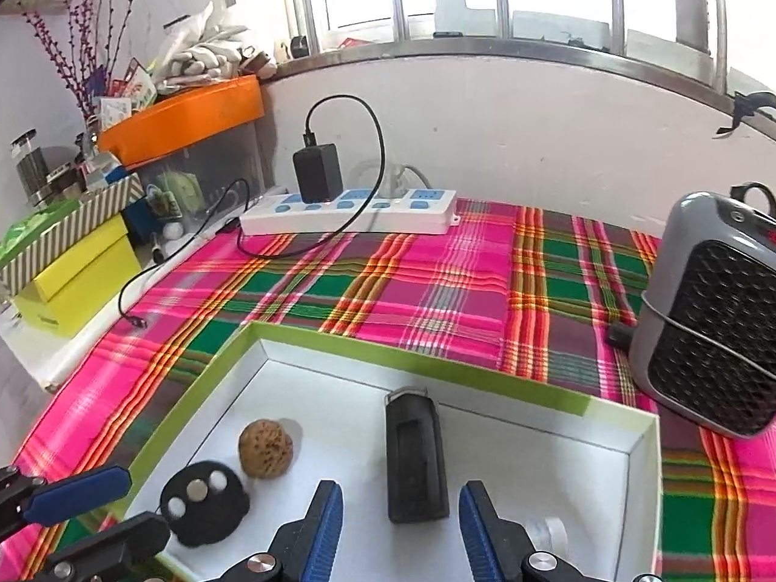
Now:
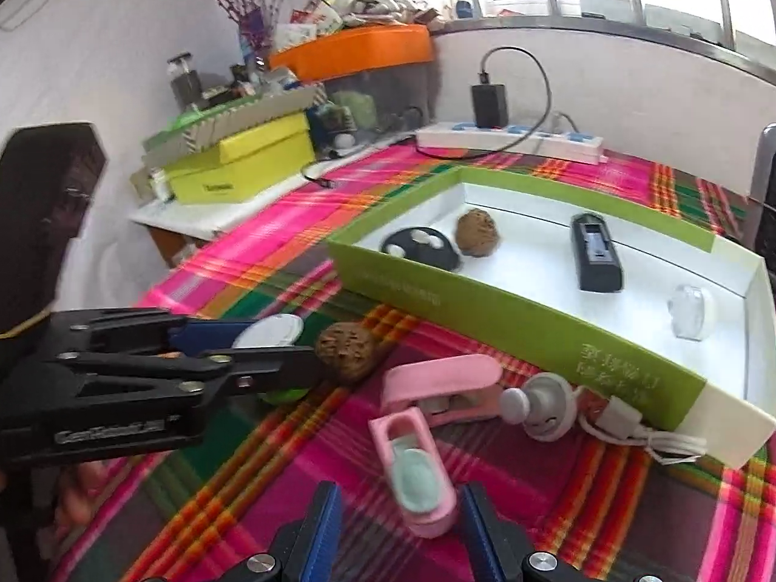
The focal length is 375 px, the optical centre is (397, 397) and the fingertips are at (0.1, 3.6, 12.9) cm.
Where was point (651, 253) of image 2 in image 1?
[500, 418]
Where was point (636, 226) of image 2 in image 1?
[477, 391]
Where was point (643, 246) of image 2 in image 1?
[489, 410]
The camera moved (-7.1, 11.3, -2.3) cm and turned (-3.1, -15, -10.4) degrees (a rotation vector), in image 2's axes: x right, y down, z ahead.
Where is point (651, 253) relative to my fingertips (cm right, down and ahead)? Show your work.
In image 1: (500, 418)
Lens distortion: too large to triangulate
Depth by eye ~ 19.8 cm
Right of the camera ~ 17.3 cm
Down from the camera ~ -9.8 cm
Offset = (right, down, depth) - fingertips = (17.3, -9.8, 19.8) - (0.1, 3.6, 12.9) = (17.2, -13.4, 6.9) cm
Is that point where the fingertips would close? no
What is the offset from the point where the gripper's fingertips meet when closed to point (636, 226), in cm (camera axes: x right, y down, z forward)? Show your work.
In image 1: (477, 391)
Lens distortion: too large to triangulate
Depth by eye ~ 19.3 cm
Right of the camera ~ 15.9 cm
Down from the camera ~ -11.4 cm
Offset = (right, down, depth) - fingertips = (15.9, -11.4, 19.3) - (0.1, 3.6, 12.9) = (15.8, -15.0, 6.4) cm
Is that point where the fingertips would close? no
